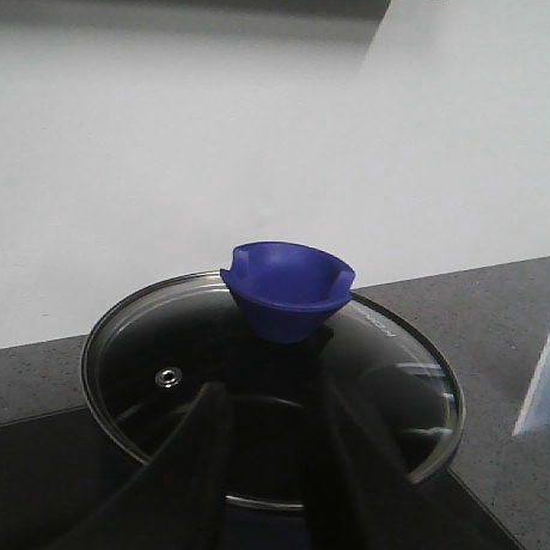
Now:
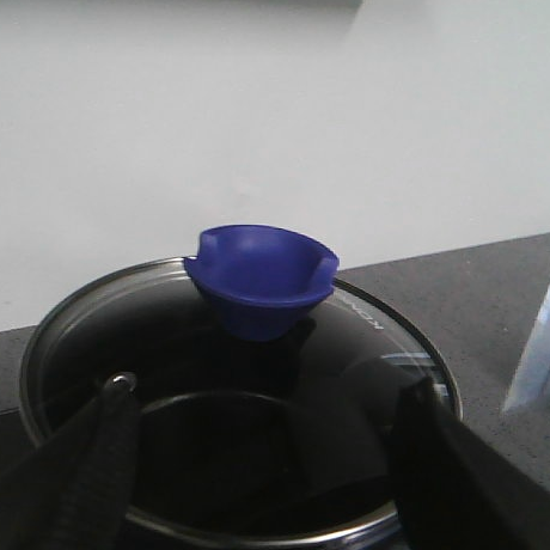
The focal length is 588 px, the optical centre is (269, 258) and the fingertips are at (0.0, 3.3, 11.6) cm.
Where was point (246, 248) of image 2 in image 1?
[273, 262]
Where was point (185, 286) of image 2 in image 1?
[219, 297]
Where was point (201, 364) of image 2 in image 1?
[233, 364]
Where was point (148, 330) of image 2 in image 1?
[187, 334]
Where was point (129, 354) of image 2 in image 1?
[173, 354]
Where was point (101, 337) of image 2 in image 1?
[145, 340]
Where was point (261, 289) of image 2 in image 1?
[288, 297]
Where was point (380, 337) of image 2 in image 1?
[393, 346]
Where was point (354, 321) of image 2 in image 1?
[369, 330]
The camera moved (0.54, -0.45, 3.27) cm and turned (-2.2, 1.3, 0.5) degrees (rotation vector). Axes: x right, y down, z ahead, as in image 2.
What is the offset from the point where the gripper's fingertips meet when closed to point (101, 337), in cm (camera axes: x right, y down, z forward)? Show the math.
Match in image 1: (145, 340)
Lens distortion: small
With the camera's turn undone = (145, 340) rotated by (2.2, -1.3, -0.5) degrees = (132, 319)
Disparity in x = 132 - 101 = 31 px
Pixels from centre = 132 - 269 = -137 px
Depth = (focal length * move right - pixels from centre * move ahead) / disparity = (588 * 0.54 - (-137) * 3.27) / 31 = (317.52 - (-447.99)) / 31 = 765.51 / 31 = 24.7 cm
Right of the camera = (x - centre x) * depth / focal length = (101 - 269) * 24.7 / 588 = -7.1 cm
Down from the camera = (y - centre y) * depth / focal length = (337 - 258) * 24.7 / 588 = 3.3 cm
From the fingertips = (right, down, depth) - fingertips = (-7.1, 3.3, 24.7) - (0.0, 3.3, 11.6) = (-7.1, 0.0, 13.1) cm
Between the fingers? no
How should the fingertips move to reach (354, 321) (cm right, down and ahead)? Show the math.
Match in image 1: (369, 330)
Lens distortion: small
With the camera's turn undone = (369, 330) rotated by (2.2, -1.3, -0.5) degrees = (355, 306)
Disparity in y = 306 - 321 = -15 px
Pixels from centre = 306 - 258 = 48 px
Depth = (focal length * move down - pixels from centre * move ahead) / disparity = (588 * (-0.45) - 48 * 3.27) / (-15) = (-264.6 - 156.96) / (-15) = -421.56 / (-15) = 28.1 cm
Right of the camera = (x - centre x) * depth / focal length = (354 - 269) * 28.1 / 588 = 4.1 cm
Down from the camera = (y - centre y) * depth / focal length = (321 - 258) * 28.1 / 588 = 3.0 cm
From the fingertips = (right, down, depth) - fingertips = (4.1, 3.0, 28.1) - (0.0, 3.3, 11.6) = (4.1, -0.3, 16.5) cm
Between the fingers? no
